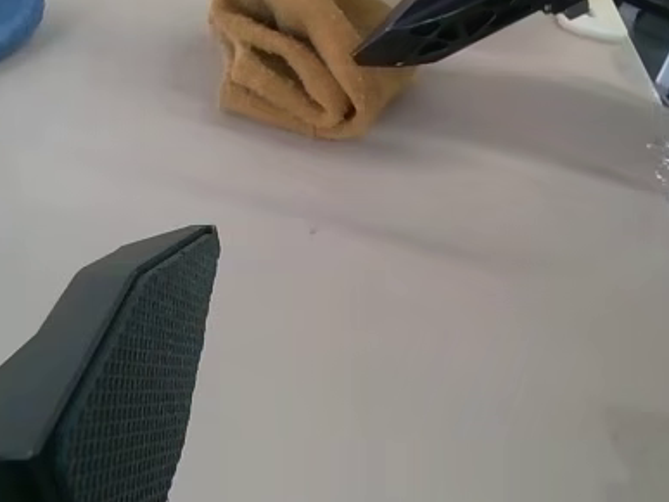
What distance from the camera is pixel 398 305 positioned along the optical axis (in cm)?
19.8

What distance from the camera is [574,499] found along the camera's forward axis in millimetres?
159

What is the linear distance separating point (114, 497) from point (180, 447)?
0.019 metres

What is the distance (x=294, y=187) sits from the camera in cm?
23.3

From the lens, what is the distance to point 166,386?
8.4 centimetres

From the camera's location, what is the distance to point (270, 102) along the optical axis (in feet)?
0.851

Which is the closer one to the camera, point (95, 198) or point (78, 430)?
point (78, 430)

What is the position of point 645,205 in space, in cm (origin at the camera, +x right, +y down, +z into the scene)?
(12.3, -1.8, 26.0)

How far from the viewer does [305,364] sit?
177mm

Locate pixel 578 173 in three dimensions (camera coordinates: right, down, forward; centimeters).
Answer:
(10.0, -3.1, 27.1)

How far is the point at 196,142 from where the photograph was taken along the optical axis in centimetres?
24.5

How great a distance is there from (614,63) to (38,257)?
12.46 inches

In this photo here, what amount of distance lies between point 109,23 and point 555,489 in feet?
0.860

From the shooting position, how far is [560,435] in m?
0.172

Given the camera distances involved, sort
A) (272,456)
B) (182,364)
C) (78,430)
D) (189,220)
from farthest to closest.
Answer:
(189,220) → (272,456) → (182,364) → (78,430)

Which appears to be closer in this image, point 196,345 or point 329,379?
point 196,345

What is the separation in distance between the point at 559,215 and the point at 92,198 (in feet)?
0.524

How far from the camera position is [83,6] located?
31.3 cm

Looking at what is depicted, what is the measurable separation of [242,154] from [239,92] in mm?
31

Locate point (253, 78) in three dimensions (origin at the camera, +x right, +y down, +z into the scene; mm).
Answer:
(-30, -64, 252)

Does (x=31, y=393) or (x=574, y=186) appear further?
(x=574, y=186)

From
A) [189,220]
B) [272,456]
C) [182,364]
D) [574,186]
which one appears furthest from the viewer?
[574,186]

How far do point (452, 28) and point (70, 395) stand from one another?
202 millimetres
